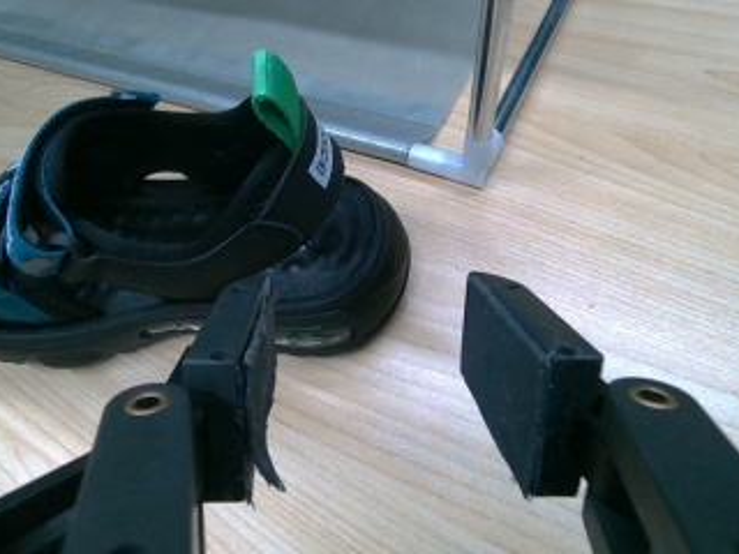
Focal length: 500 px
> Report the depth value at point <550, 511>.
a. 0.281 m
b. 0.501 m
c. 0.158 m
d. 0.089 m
c. 0.158 m
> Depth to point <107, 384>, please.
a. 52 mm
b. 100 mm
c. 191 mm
c. 191 mm
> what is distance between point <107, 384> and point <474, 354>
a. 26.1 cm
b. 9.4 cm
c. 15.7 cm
c. 15.7 cm
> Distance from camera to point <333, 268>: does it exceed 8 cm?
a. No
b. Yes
b. Yes
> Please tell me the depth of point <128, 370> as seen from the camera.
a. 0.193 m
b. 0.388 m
a. 0.193 m
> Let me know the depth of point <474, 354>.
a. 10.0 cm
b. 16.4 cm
a. 10.0 cm
